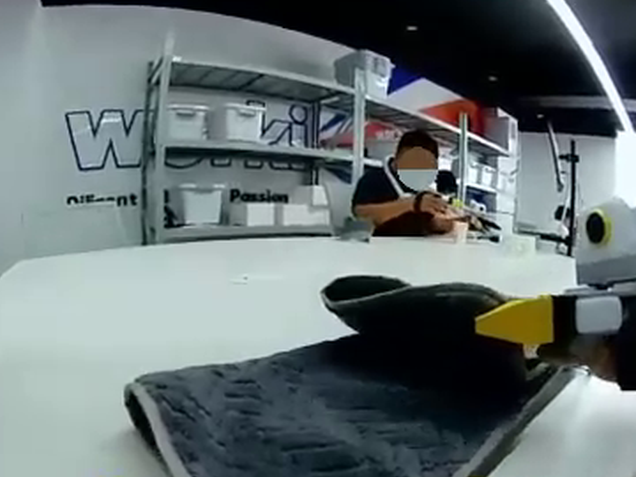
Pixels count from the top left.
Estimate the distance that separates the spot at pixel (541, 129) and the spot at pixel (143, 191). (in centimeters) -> 612.9 centimeters
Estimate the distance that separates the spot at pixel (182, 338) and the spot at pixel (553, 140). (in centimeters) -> 225.4 centimeters
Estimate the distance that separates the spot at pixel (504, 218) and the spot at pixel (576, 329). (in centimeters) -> 528.3 centimeters
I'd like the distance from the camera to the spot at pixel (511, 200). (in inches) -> Depth: 191.3 inches.
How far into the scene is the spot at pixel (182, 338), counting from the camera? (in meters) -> Close to 0.352 meters.
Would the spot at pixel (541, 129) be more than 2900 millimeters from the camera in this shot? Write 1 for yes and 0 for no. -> 1
